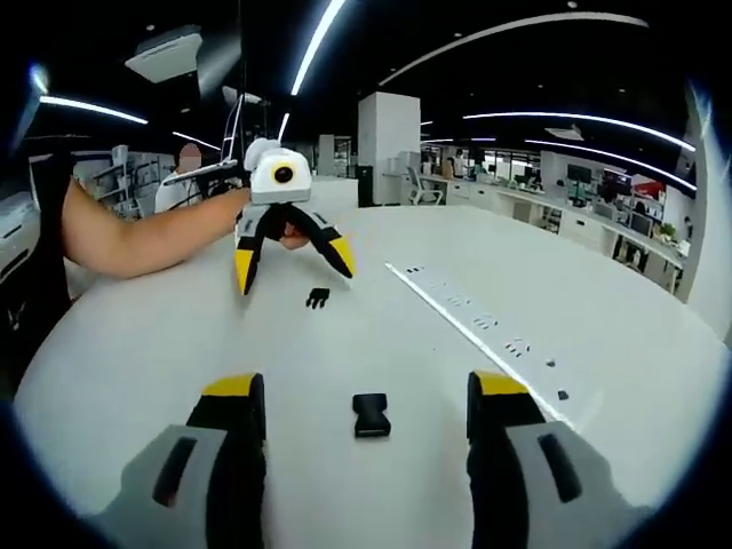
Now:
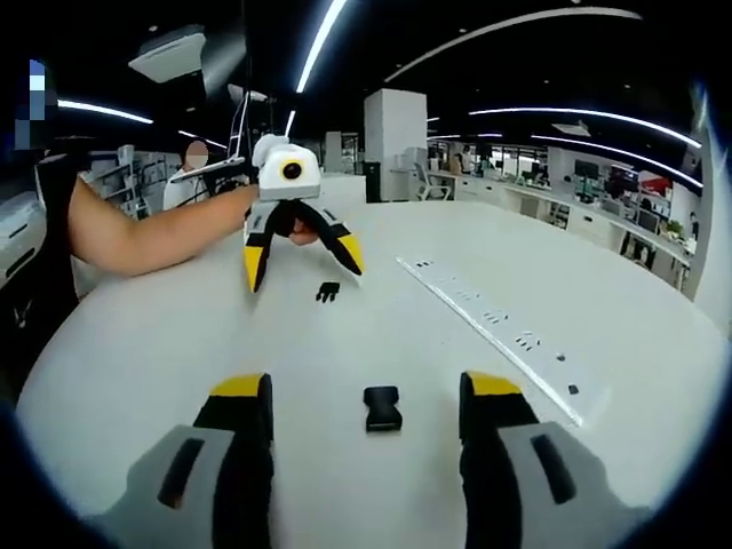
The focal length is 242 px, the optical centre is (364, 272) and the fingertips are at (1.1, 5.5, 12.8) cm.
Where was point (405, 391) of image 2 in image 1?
[394, 398]
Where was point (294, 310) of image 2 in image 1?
[284, 315]
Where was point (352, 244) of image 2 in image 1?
[344, 247]
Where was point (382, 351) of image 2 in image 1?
[372, 357]
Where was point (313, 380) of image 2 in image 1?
[304, 385]
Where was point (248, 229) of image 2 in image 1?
[239, 232]
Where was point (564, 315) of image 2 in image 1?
[555, 320]
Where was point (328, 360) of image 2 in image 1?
[318, 366]
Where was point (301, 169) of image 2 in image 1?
[292, 173]
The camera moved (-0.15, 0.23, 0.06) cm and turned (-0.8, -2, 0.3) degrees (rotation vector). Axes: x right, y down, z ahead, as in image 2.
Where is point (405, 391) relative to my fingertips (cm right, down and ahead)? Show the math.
Match in image 1: (394, 398)
Lens distortion: small
Without the rotation = (394, 398) rotated by (0.8, 2, -0.3) degrees = (403, 394)
Parallax in y = 394 - 391 = 3 px, too small to triangulate
Depth: about 13.7 cm
Right of the camera: about 2.6 cm
Down from the camera: about 7.5 cm
From the fingertips = (right, down, depth) - fingertips = (2.6, 7.5, 13.7) - (1.1, 5.5, 12.8) = (1.5, 2.0, 0.9) cm
Between the fingers? no
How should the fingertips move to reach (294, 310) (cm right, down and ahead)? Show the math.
Match in image 1: (284, 315)
Lens distortion: small
Without the rotation = (284, 315) rotated by (0.8, 2, -0.3) degrees = (294, 311)
Parallax in y = 311 - 310 = 1 px, too small to triangulate
Depth: about 22.1 cm
Right of the camera: about -6.7 cm
Down from the camera: about 3.6 cm
From the fingertips = (right, down, depth) - fingertips = (-6.7, 3.6, 22.1) - (1.1, 5.5, 12.8) = (-7.8, -1.9, 9.3) cm
Between the fingers? no
